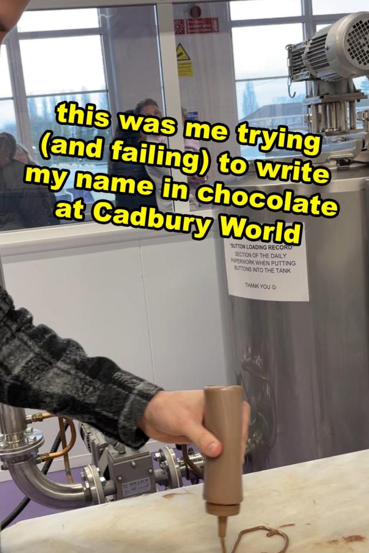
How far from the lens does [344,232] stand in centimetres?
164

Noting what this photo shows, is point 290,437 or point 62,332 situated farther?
point 62,332

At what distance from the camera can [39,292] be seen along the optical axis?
8.63ft

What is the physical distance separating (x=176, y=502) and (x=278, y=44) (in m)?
2.40

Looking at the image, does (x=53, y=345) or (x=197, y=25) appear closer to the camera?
(x=53, y=345)

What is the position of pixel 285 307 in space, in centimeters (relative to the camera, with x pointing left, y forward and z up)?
(-27, 170, -8)

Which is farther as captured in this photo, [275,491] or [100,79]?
[100,79]

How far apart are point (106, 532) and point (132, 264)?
1.81 m

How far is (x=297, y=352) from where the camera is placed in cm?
171

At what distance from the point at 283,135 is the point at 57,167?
1.03 metres

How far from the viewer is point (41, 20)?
2558 millimetres

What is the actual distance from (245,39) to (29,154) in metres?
1.12

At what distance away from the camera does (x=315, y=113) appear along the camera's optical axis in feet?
6.09

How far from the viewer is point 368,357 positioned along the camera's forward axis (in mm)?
1710

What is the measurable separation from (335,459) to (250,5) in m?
2.30

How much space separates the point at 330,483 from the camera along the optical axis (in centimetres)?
104

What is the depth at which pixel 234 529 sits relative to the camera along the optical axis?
94 centimetres

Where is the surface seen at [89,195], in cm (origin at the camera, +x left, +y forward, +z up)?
(43, 277, 37)

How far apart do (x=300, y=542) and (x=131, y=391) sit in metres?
0.32

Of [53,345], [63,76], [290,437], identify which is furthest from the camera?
[63,76]

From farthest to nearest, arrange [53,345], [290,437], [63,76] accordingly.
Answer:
[63,76] → [290,437] → [53,345]

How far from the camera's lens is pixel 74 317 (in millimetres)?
2692

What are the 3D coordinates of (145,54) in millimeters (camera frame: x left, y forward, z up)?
(174, 2714, 983)
